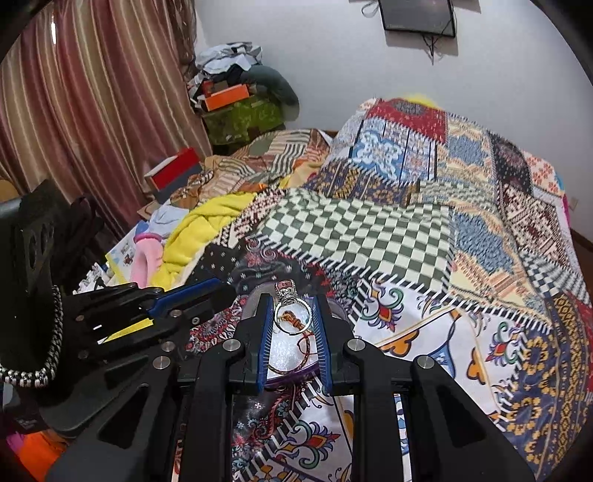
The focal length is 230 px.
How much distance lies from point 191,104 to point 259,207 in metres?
1.558

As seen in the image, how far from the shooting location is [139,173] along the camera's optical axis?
134.4cm

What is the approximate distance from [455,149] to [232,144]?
56.70 inches

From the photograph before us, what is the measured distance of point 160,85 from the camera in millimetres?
1173

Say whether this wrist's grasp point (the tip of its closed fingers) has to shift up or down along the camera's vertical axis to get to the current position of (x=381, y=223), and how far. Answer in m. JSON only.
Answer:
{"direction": "up", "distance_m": 0.065}

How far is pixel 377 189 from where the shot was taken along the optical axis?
445mm

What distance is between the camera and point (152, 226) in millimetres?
699

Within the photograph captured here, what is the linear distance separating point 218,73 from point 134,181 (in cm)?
94.6

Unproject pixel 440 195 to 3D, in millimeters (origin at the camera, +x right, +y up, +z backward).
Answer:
(264, 87, -331)

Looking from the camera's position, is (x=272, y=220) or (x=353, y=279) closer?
(x=353, y=279)

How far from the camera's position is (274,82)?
1239 millimetres

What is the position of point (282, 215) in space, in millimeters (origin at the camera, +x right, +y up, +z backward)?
(-9, 41, -315)

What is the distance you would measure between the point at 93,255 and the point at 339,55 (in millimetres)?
2128

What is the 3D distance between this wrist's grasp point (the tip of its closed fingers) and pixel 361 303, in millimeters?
116

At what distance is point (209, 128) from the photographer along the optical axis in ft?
4.845

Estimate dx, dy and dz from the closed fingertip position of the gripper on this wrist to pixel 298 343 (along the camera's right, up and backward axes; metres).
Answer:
(0.007, -0.048, -0.057)

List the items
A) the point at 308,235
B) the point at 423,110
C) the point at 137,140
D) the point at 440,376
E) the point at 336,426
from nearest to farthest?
the point at 440,376, the point at 336,426, the point at 308,235, the point at 423,110, the point at 137,140

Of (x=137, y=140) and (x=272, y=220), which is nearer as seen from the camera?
(x=272, y=220)

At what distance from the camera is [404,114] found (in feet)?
1.672

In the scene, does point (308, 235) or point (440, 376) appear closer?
point (440, 376)

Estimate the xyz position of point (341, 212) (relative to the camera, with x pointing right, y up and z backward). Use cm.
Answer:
(7.1, 4.4, -30.2)

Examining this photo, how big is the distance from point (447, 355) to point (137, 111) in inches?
74.96

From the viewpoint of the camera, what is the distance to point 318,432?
0.143 m

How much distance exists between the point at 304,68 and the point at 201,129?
87.7cm

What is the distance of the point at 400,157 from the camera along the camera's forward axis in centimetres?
47.5

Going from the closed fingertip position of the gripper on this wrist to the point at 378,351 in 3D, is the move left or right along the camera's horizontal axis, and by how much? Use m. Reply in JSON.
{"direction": "right", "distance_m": 0.031}

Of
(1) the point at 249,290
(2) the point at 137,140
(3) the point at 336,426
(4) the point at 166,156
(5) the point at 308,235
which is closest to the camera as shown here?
(3) the point at 336,426
